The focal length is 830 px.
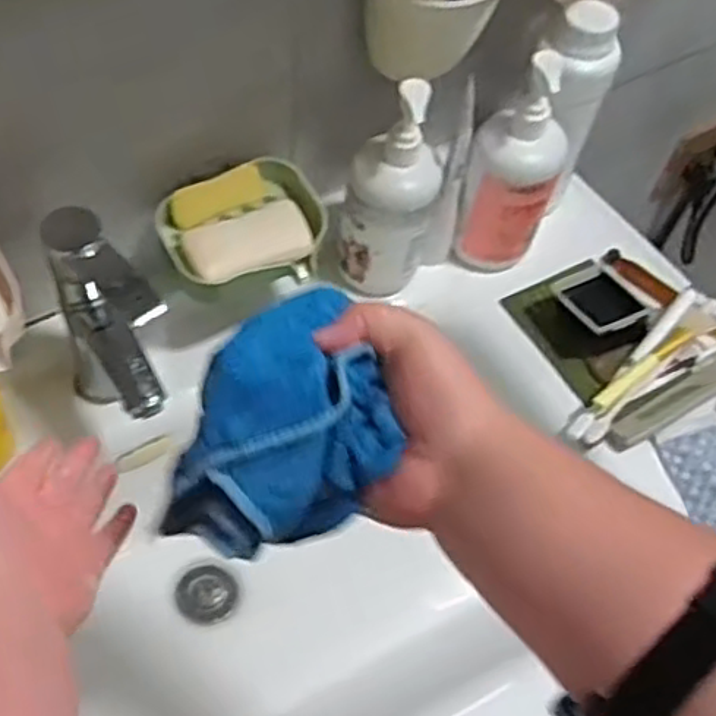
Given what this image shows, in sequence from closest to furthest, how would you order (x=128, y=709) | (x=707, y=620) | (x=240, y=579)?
1. (x=707, y=620)
2. (x=128, y=709)
3. (x=240, y=579)

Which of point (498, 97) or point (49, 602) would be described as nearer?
point (49, 602)

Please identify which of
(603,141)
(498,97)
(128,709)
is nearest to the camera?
(128,709)

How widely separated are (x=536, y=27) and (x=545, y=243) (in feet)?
0.59

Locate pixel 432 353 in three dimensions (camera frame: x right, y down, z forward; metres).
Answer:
(0.030, 0.001, 0.374)

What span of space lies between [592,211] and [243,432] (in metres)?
0.60

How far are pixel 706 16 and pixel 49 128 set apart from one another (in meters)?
0.71

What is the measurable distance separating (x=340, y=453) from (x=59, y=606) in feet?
0.49

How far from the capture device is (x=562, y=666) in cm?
31.6

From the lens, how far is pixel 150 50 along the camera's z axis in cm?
65.8

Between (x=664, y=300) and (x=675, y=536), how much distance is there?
20.53 inches

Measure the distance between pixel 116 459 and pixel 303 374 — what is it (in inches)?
14.96

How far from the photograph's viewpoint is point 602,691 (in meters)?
0.30

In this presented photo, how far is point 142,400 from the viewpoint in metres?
0.57

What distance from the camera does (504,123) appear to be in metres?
0.74

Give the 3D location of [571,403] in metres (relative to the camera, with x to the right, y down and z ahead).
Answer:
(0.178, 0.047, 0.753)

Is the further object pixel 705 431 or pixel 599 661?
pixel 705 431

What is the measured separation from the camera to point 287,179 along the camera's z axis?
71.9cm

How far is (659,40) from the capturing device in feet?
3.42

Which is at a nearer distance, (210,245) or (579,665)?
(579,665)

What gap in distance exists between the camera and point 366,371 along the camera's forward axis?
379mm

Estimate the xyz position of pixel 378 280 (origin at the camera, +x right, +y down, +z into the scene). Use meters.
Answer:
(0.012, -0.062, 0.768)

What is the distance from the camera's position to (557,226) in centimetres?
84.9
